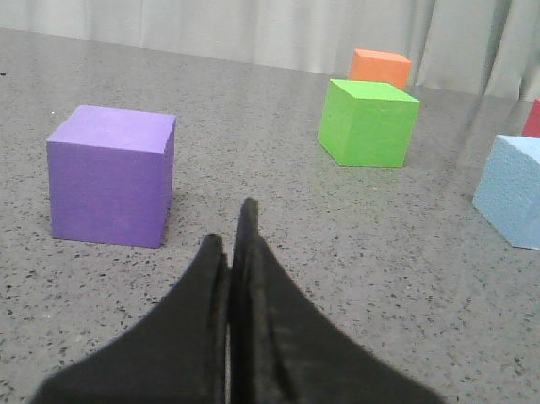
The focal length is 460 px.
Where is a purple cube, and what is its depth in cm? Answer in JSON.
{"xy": [112, 175], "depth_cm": 24.4}
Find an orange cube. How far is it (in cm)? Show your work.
Pixel: (380, 67)
Opposite edges: (351, 62), (409, 73)
Size in the image = √((409 - 351)² + (73 - 62)²) = 59 px
Real size ≈ 7.3 cm
Depth = focal length × real size / size in the image = 460 × 7.3 / 59 = 56.9 cm
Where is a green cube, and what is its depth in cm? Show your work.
Pixel: (368, 122)
Opposite edges: (322, 117), (411, 132)
Size in the image = √((411 - 322)² + (132 - 117)²) = 90 px
Real size ≈ 8.2 cm
Depth = focal length × real size / size in the image = 460 × 8.2 / 90 = 41.9 cm
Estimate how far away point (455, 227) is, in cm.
32.8
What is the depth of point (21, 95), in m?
0.473
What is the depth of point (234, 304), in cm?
11.0
